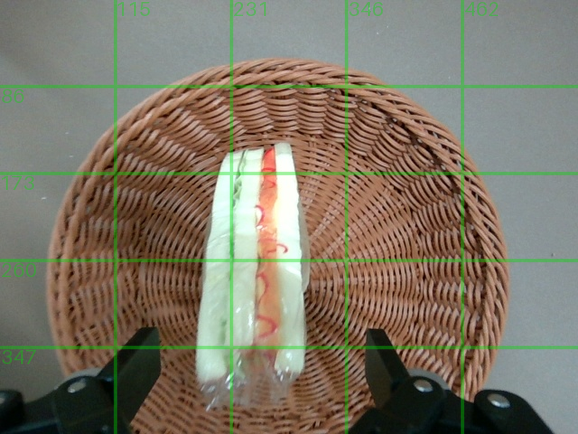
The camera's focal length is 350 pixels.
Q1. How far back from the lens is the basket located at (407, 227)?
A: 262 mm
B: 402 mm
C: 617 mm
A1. A

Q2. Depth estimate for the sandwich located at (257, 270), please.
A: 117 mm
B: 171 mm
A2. B

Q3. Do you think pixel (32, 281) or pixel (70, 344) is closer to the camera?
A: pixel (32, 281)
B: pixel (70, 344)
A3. B

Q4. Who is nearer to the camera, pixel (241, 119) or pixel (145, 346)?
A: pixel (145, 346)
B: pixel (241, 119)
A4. A

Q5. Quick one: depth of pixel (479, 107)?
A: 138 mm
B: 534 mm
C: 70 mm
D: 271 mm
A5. D

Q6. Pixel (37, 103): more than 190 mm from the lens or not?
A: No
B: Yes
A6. B

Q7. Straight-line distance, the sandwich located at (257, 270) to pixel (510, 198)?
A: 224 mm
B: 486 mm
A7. A

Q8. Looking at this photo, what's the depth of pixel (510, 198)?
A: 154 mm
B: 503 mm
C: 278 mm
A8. C

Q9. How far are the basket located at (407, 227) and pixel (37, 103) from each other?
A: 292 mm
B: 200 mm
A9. A

